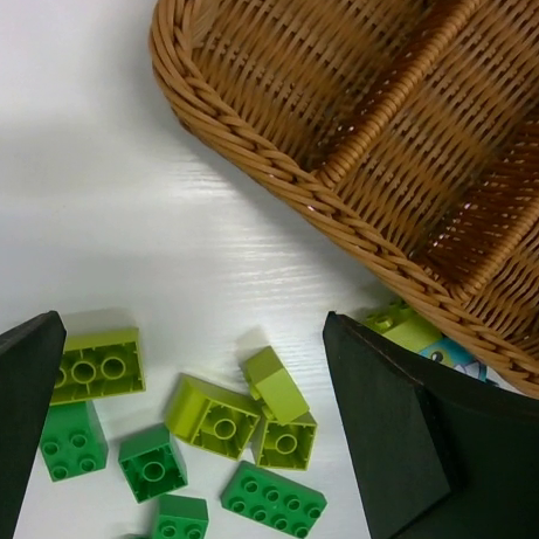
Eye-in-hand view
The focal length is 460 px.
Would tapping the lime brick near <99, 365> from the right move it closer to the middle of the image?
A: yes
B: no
B
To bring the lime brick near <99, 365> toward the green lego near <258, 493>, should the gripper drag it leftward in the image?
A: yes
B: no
B
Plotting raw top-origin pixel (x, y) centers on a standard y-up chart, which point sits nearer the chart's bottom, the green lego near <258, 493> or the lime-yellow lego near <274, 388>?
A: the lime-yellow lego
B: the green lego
A
